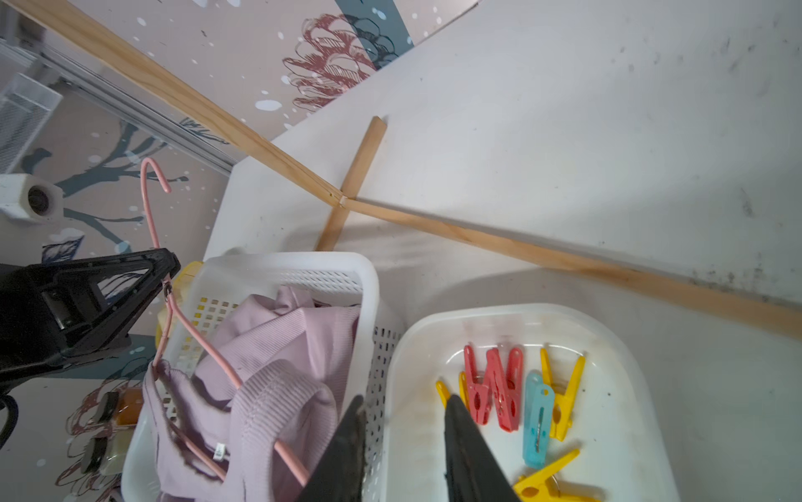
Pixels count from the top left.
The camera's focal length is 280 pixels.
<question>Find the gripper-frame vertical offset from the pointing axis to the tray seen at (607, 434).</question>
<answer>99 millimetres down</answer>
<question>If the end effector travels 100 millimetres straight along where it's pointed, does it stop short of the tray seen at (607, 434)?</question>
<answer>Nope</answer>
<question>What's the left-right separation from the fingertips to the tray seen at (607, 434)?</question>
<answer>136 millimetres right</answer>
